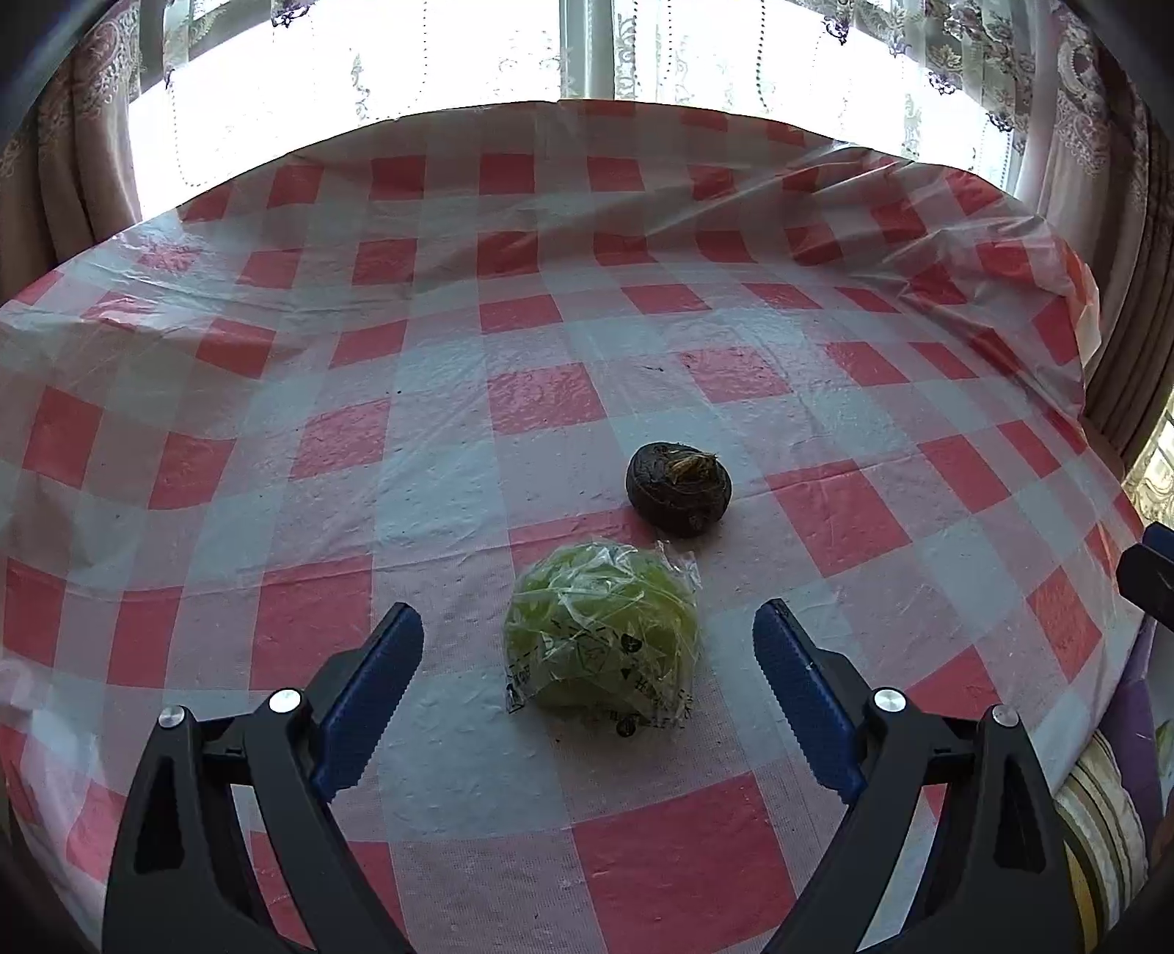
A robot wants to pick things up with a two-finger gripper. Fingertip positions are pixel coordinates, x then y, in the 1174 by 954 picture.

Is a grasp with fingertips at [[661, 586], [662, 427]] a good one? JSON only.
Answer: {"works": false, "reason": "blocked"}

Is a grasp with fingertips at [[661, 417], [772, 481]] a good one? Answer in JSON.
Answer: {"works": false, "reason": "misses"}

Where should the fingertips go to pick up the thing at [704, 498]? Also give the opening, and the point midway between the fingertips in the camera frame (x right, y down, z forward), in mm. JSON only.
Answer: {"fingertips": [[599, 482], [754, 513]], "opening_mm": 64, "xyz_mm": [35, 4, 180]}

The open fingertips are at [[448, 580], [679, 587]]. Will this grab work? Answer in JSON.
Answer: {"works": false, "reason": "slips"}

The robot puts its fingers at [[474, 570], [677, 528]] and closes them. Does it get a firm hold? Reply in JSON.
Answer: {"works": false, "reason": "slips"}

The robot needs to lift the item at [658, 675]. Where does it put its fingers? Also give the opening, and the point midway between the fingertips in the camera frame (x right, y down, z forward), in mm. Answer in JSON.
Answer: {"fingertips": [[477, 638], [727, 645]], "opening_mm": 80, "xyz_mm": [4, 50, 136]}

